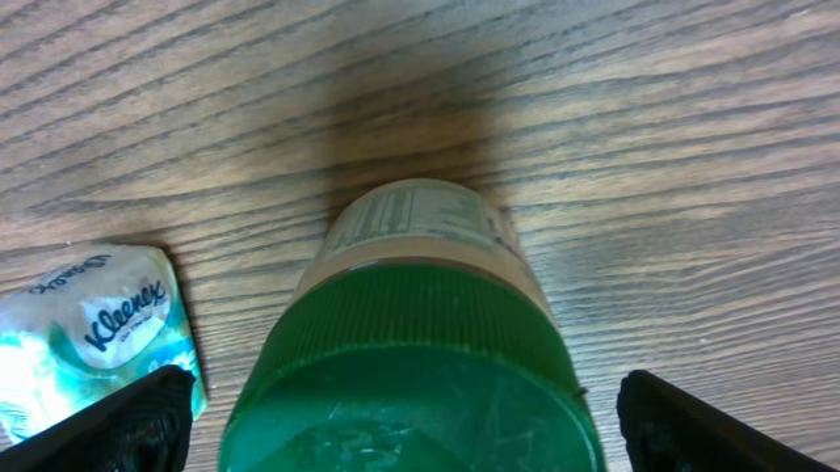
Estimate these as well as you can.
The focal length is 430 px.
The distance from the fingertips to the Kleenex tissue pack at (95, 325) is 9.1 cm.
